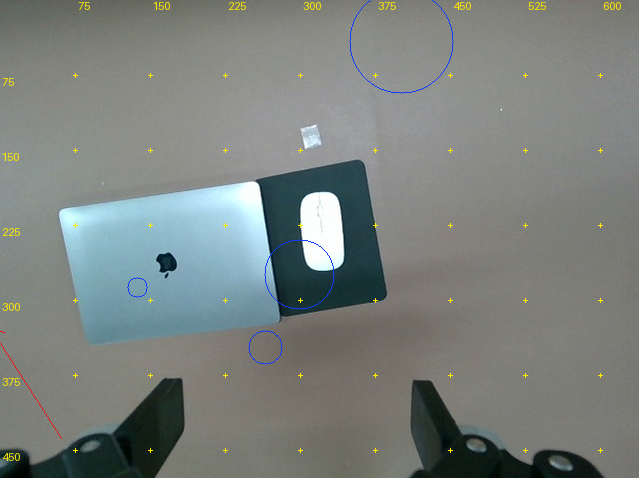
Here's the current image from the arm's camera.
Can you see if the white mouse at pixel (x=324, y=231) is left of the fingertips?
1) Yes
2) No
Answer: 2)
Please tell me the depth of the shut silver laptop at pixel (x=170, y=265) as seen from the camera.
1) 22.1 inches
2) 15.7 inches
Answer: 1)
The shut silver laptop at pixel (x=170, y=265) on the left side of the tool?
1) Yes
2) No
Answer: 1)
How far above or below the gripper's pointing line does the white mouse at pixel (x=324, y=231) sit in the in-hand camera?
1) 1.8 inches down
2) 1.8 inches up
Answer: 2)
